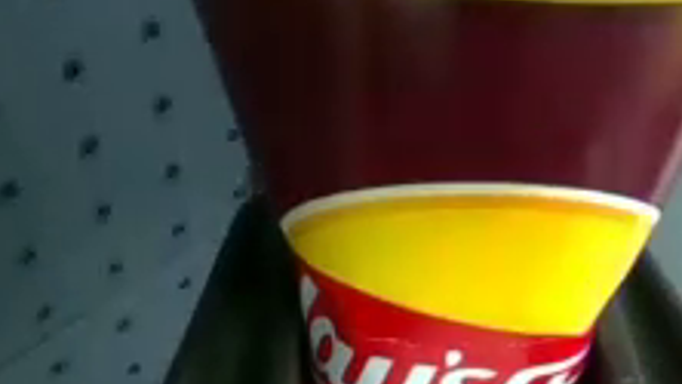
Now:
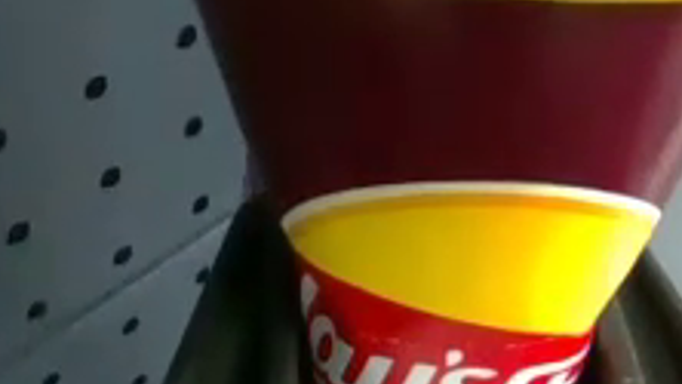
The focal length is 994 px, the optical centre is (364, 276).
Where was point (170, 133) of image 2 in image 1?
hidden
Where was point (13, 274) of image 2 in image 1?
[165, 210]
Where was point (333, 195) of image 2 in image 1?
on the gripper
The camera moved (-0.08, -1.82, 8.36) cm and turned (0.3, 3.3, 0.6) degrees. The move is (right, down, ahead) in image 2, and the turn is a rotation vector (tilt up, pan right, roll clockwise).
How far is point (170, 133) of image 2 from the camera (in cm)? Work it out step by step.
In image 1: hidden, so can't triangulate
Depth ≈ 23.7 cm
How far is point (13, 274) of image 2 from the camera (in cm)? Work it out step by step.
In image 1: (165, 210)
Lens distortion: small
With the camera's turn undone = (165, 210) rotated by (-0.3, -3.3, -0.6) degrees = (104, 217)
Disparity in x = 104 - 13 = 91 px
Pixels from centre = 104 - 364 = -260 px
Depth = (focal length · move right - pixels from centre · move ahead) / disparity = (994 · (-0.08) - (-260) · 8.36) / 91 = (-79.52 - (-2173.6)) / 91 = 2094.08 / 91 = 23.0 cm
